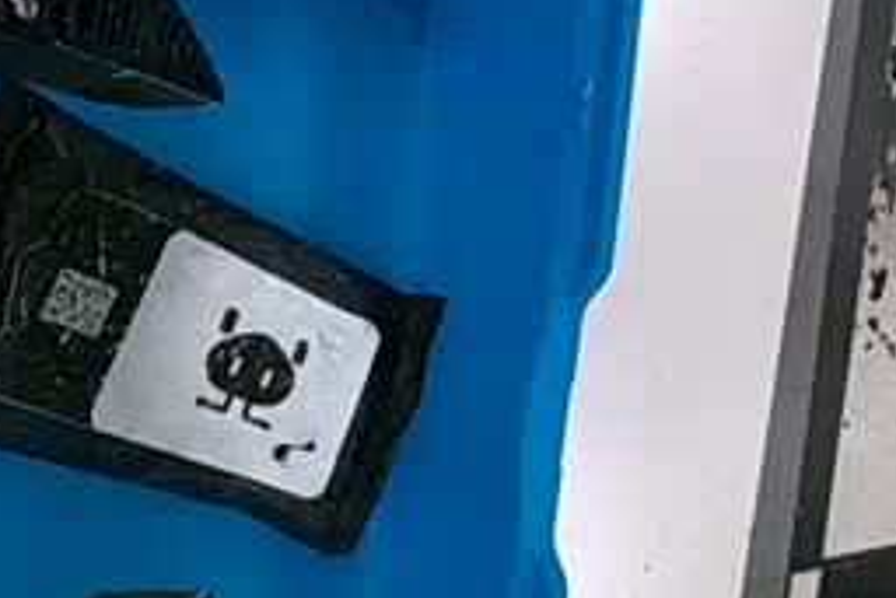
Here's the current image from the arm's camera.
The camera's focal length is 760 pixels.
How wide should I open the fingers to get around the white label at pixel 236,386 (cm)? 6.5 centimetres
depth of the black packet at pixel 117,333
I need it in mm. 185 millimetres
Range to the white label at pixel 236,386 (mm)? 203 millimetres
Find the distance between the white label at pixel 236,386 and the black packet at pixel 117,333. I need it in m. 0.032 metres
